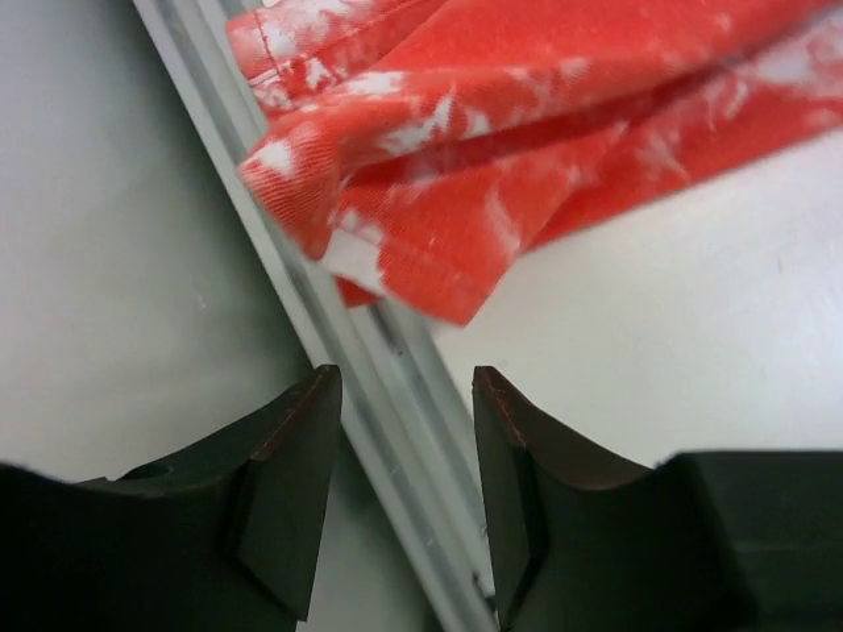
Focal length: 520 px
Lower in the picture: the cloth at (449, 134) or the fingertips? the fingertips
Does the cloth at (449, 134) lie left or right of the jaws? right
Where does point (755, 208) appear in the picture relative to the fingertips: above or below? above
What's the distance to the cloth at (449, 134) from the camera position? about 0.130 meters
